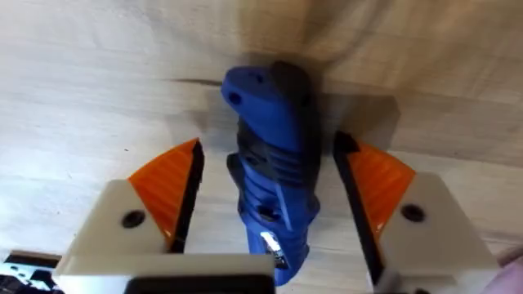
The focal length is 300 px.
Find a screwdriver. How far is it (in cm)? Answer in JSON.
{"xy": [272, 155], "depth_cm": 18.3}
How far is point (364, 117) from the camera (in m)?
0.20
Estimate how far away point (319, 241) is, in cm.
30.3
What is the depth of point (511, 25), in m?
0.15
